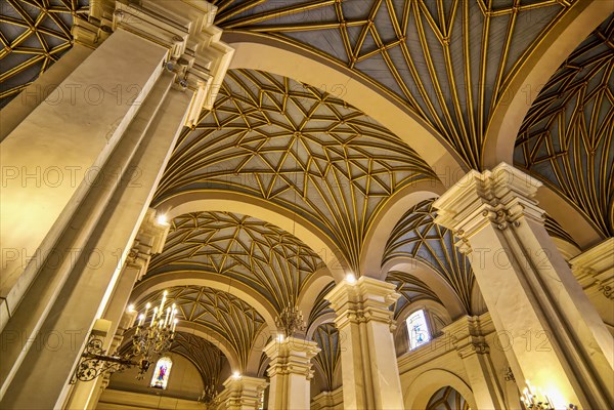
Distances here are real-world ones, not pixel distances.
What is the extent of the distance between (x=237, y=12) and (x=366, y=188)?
605 cm

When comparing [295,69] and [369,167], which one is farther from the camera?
[369,167]

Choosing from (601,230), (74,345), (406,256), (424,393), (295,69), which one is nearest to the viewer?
(74,345)

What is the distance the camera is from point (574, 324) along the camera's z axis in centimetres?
513

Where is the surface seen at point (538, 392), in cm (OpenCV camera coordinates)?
(315, 254, 496)

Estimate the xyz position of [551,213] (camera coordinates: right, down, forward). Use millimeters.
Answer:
(6464, 230, 9680)

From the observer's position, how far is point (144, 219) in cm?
871

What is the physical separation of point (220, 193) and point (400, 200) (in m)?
5.21

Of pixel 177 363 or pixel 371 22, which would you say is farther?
pixel 177 363

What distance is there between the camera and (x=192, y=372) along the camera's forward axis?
22250 millimetres

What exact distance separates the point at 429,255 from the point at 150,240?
9.16 metres

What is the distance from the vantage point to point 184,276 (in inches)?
546

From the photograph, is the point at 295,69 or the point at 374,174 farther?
the point at 374,174

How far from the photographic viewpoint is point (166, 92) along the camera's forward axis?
4.26 metres

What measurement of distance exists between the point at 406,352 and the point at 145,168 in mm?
15455

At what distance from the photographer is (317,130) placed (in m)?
9.84

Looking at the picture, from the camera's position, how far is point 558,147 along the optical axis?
973 centimetres

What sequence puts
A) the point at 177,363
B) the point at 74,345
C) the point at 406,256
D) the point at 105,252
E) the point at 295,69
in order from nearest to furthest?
1. the point at 74,345
2. the point at 105,252
3. the point at 295,69
4. the point at 406,256
5. the point at 177,363

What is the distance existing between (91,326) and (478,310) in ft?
43.4

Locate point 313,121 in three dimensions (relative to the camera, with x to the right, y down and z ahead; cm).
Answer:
(18, -221, 968)

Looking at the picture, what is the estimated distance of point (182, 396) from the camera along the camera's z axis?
69.6 feet

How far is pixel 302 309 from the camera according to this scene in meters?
13.4

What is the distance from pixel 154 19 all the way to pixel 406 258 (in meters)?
10.4
